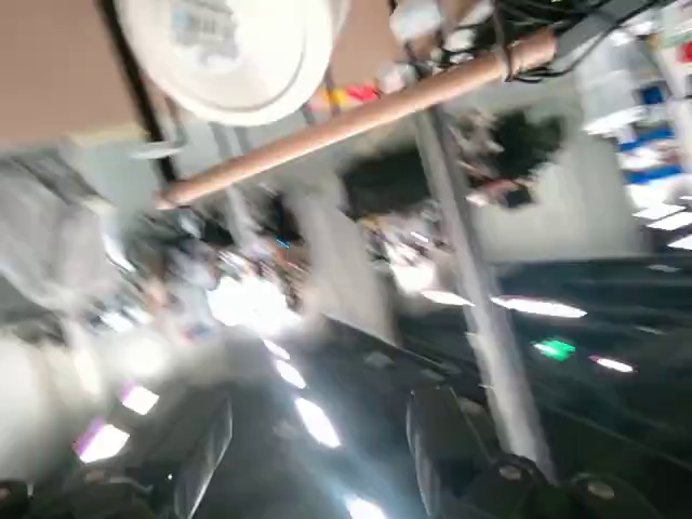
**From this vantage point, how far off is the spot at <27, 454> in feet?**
15ft.

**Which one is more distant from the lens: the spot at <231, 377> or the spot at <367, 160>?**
The spot at <231, 377>.

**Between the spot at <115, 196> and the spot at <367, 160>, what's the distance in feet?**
9ft.

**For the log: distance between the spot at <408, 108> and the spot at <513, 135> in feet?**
19ft.

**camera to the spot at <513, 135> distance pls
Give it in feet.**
18ft.

